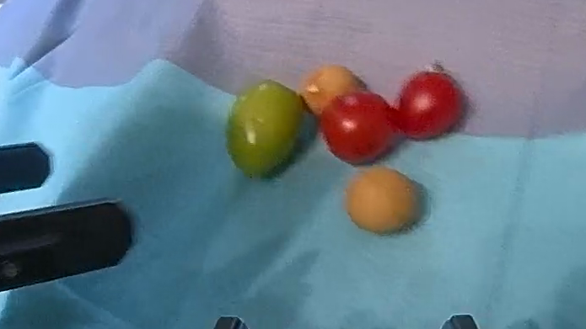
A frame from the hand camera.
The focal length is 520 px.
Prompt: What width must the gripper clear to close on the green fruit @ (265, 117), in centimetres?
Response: 3.2 cm

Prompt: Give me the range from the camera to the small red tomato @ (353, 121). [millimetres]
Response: It's 210 mm away.

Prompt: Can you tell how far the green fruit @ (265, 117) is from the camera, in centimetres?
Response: I'd estimate 21.6 cm.

